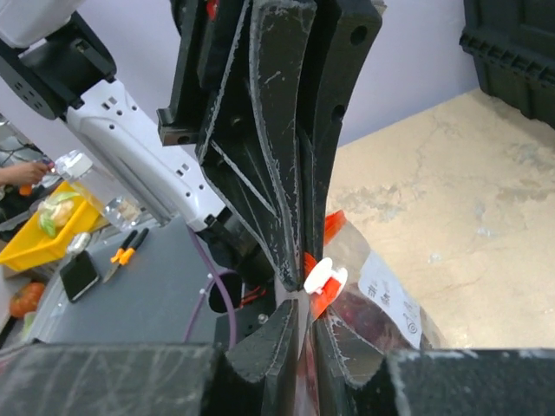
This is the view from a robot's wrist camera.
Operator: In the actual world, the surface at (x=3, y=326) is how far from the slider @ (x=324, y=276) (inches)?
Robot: Straight line: 118.3 inches.
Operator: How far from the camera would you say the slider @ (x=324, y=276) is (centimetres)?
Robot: Approximately 15.5 centimetres.
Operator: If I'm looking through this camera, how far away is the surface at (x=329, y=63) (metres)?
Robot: The camera is 0.142 metres from the surface at (x=329, y=63).
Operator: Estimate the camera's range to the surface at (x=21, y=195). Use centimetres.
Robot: The camera is 148.4 centimetres from the surface at (x=21, y=195).
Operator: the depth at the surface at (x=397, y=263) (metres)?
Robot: The surface at (x=397, y=263) sits about 0.483 metres away.
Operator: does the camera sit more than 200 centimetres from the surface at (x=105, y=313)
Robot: no
